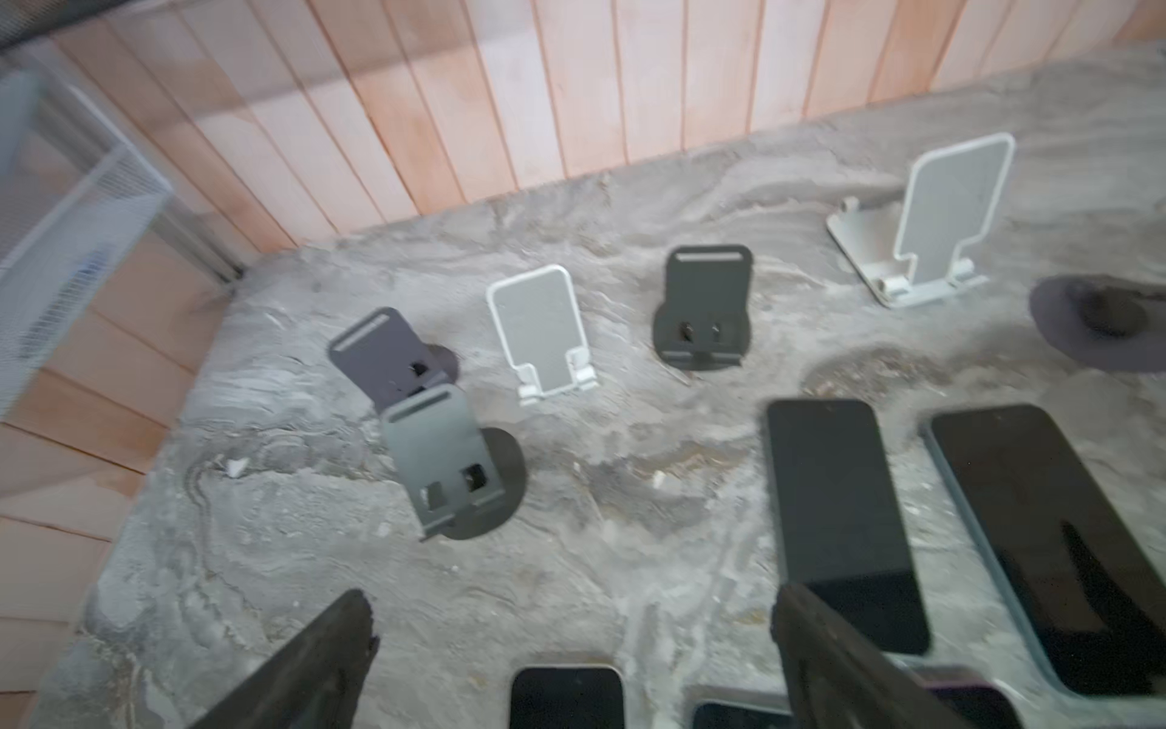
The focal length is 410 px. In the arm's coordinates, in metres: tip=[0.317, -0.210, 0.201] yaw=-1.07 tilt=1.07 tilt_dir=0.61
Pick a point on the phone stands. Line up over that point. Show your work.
Phone stands: at (542, 328)
Going straight down, the gripper lands at: (626, 650)
Gap right in the picture ≈ -0.047 m
Gap up in the picture ≈ 0.204 m
Picture right, in the arm's axes = (cos(yaw), sin(yaw)) = (cos(-1.07), sin(-1.07)) = (0.480, -0.877)
Picture up, in the arm's axes = (-sin(yaw), cos(yaw)) = (0.877, 0.480)
Move = gap right × picture right + gap up × picture up = -0.047 × (0.480, -0.877) + 0.204 × (0.877, 0.480) = (0.156, 0.139) m
Target = tip + move = (0.317, -0.210) + (0.156, 0.139) = (0.473, -0.071) m
Length of the move = √(0.156² + 0.139²) = 0.209 m
Lined up before the move (within 0.02 m)? 0.209 ≥ 0.02, so no
